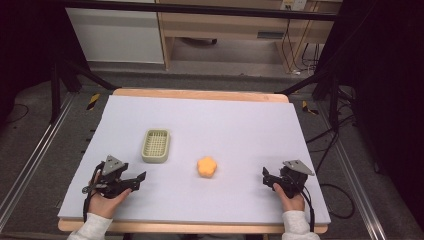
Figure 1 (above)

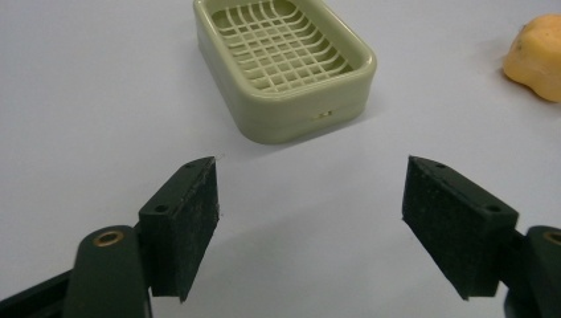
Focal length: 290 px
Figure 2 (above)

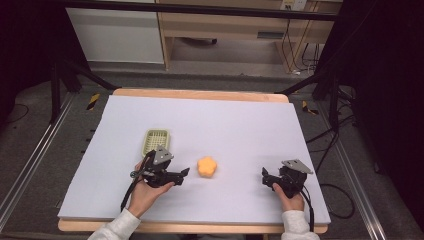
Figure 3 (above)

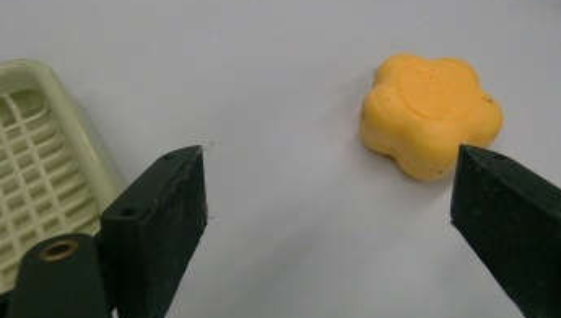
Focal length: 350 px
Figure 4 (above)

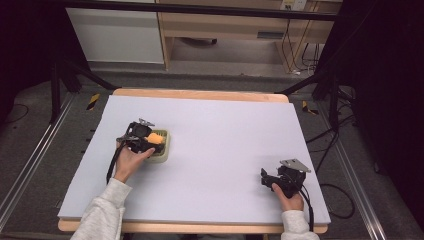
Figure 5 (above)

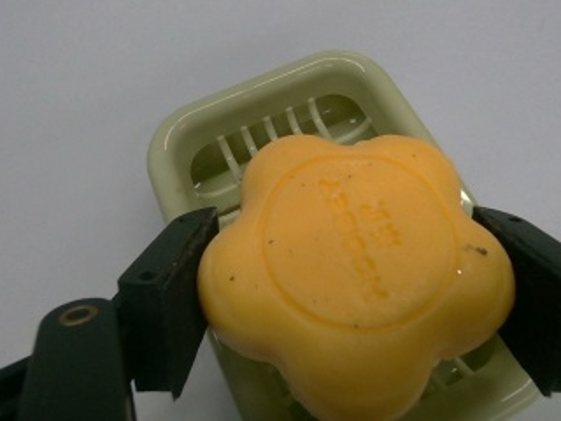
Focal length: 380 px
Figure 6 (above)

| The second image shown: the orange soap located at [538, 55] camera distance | 18.6 cm. |
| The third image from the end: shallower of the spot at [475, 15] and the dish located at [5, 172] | The dish located at [5, 172]. |
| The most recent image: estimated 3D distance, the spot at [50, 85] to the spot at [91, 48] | 2.5 cm. |
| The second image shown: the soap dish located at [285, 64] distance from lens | 18.3 cm. |
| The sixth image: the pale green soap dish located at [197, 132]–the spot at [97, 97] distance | 7.0 cm. |
